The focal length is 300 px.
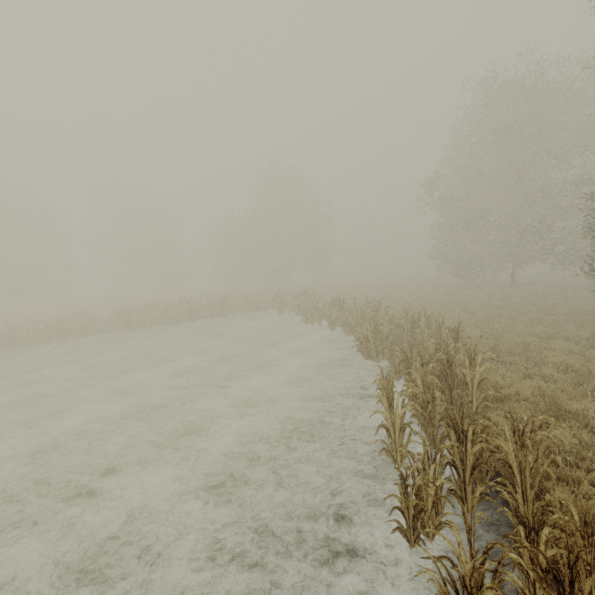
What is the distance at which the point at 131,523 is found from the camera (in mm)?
5555

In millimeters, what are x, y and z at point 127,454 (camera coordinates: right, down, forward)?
(-4429, 4089, 7766)

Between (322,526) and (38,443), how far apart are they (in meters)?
8.56

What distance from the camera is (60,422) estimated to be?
9.66 metres

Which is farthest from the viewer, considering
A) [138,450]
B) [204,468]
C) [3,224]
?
[3,224]

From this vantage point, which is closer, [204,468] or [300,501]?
[300,501]

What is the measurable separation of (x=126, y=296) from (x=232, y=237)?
21.9 metres

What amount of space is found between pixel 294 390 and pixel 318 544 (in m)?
6.09

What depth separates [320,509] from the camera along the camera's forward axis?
5398mm

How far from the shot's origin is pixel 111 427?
9.21 meters

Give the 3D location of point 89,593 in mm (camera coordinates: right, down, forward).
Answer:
(-3042, 4335, 4355)

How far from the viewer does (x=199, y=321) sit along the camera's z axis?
2411 centimetres

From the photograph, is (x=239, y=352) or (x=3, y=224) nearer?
(x=239, y=352)

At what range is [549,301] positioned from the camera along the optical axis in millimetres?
19203

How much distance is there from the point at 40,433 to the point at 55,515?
14.4ft

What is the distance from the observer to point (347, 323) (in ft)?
53.4

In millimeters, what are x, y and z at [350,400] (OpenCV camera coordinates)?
(1683, 3235, 9367)

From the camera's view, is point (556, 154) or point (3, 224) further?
point (3, 224)

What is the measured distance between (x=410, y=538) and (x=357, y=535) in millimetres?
845

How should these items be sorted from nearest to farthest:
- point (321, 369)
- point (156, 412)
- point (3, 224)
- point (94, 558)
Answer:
point (94, 558), point (156, 412), point (321, 369), point (3, 224)

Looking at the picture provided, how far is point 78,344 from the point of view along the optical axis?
1902 cm
